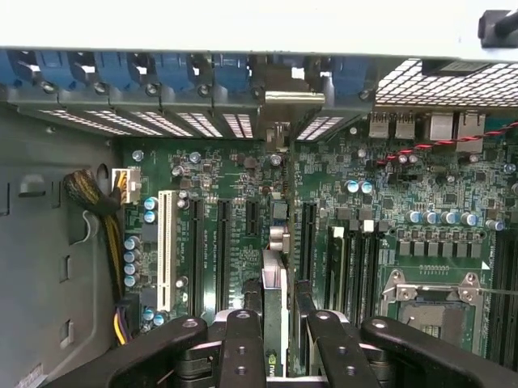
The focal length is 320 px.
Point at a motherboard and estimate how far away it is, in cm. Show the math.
Pixel: (391, 238)
Edges: (124, 215), (496, 241)
Size in pixels = √((496 - 124)² + (241 - 215)²) = 373 px
Real size ≈ 27.7 cm
Depth = focal length × real size / size in pixels = 320 × 27.7 / 373 = 23.8 cm
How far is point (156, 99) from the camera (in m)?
0.123
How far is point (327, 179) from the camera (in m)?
0.233
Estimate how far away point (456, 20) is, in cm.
8.0
